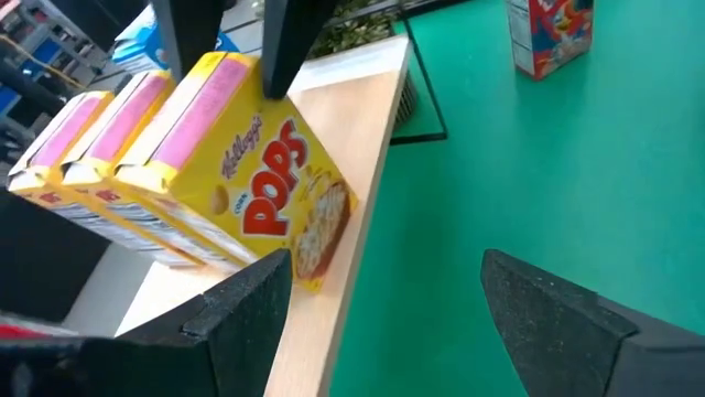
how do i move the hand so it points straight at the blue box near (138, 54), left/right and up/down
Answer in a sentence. For a straight-on approach to the blue box near (138, 54), shift the end effector 16.8 cm left and 6.8 cm up.
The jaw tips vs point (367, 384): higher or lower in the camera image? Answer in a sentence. The jaw tips are higher in the camera image.
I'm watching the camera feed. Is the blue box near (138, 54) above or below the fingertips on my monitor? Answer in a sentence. In the photo, the blue box near (138, 54) is above the fingertips.
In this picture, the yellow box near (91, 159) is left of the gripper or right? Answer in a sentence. To bring the tool in line with the yellow box near (91, 159), nudge it left.
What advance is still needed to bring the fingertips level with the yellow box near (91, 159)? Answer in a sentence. To be level with the yellow box near (91, 159), the gripper must still advance 6.2 cm.
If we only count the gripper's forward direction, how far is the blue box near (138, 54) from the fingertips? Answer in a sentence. The blue box near (138, 54) lies ahead of the gripper tips, along the gripper axis, by 18.0 cm.
